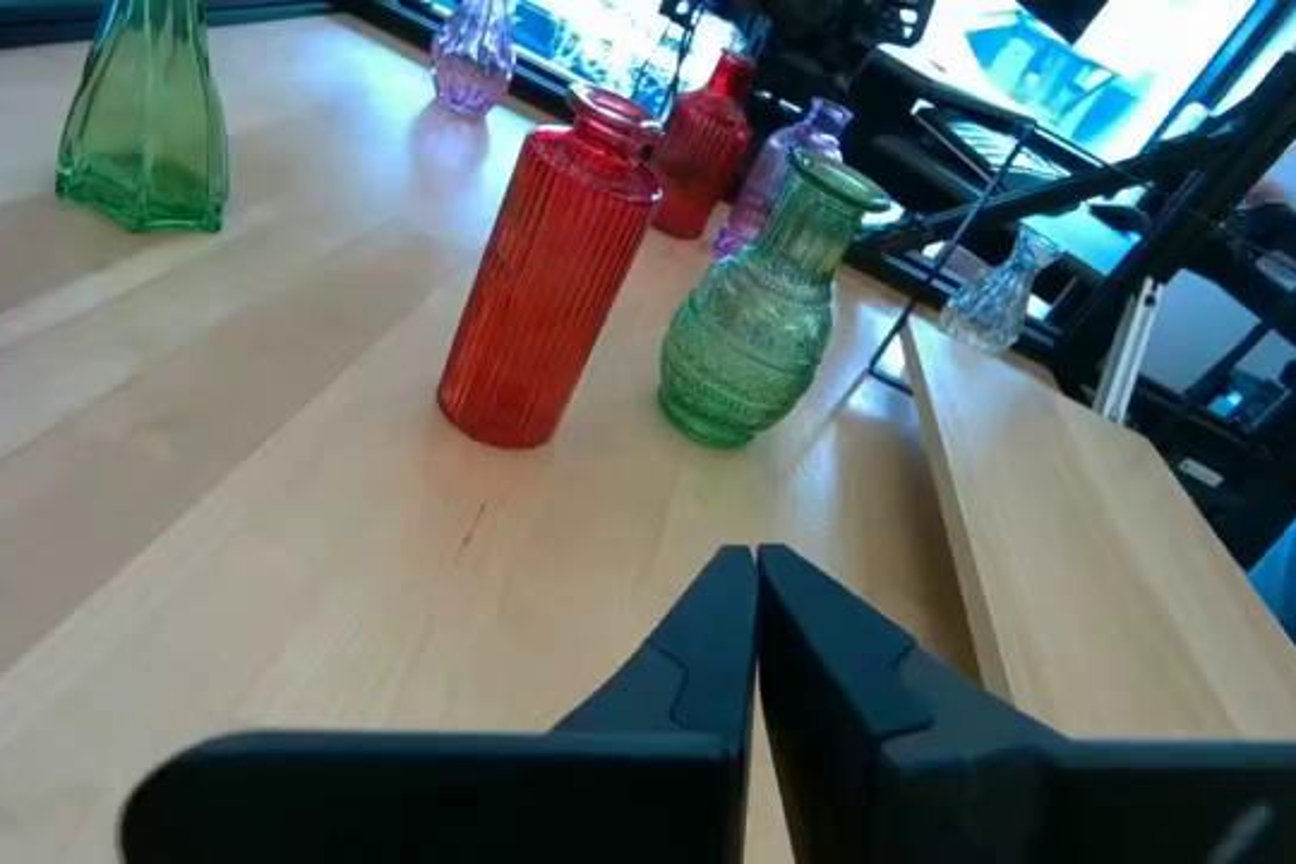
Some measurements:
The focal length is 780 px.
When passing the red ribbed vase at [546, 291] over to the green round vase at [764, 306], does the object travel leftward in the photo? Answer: No.
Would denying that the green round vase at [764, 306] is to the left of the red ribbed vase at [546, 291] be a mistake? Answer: No.
